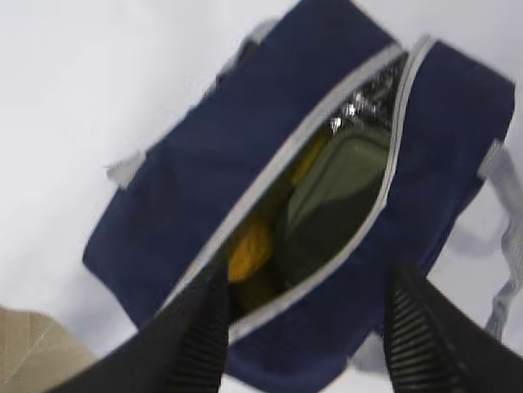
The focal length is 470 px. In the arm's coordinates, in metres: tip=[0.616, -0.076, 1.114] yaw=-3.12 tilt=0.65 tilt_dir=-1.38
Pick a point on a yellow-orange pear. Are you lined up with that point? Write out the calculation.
Yellow-orange pear: pixel (250, 248)
Spot straight below the gripper: (331, 296)
Error right in the image ≈ -0.062 m
Error up in the image ≈ 0.034 m
Image right, in the arm's axes = (cos(yaw), sin(yaw)) = (cos(-3.12), sin(-3.12)) = (-1.000, -0.022)
Image up, in the arm's axes = (-sin(yaw), cos(yaw)) = (0.022, -1.000)
Move = error right × image right + error up × image up = -0.062 × (-1.000, -0.022) + 0.034 × (0.022, -1.000) = (0.063, -0.033) m
New position = tip + move = (0.616, -0.076) + (0.063, -0.033) = (0.679, -0.109) m
Distance to move = √(0.063² + (-0.033)²) = 0.071 m
Lined up (within 0.02 m)? 0.071 ≥ 0.02, so no
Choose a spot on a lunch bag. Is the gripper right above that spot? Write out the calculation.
Lunch bag: pixel (192, 214)
Spot straight below the gripper: (331, 296)
Error right in the image ≈ -0.069 m
Error up in the image ≈ 0.042 m
Image right, in the arm's axes = (cos(yaw), sin(yaw)) = (cos(-3.12), sin(-3.12)) = (-1.000, -0.022)
Image up, in the arm's axes = (-sin(yaw), cos(yaw)) = (0.022, -1.000)
Move = error right × image right + error up × image up = -0.069 × (-1.000, -0.022) + 0.042 × (0.022, -1.000) = (0.070, -0.040) m
New position = tip + move = (0.616, -0.076) + (0.070, -0.040) = (0.686, -0.116) m
Distance to move = √(0.070² + (-0.040)²) = 0.081 m
Lined up (within 0.02 m)? 0.081 ≥ 0.02, so no
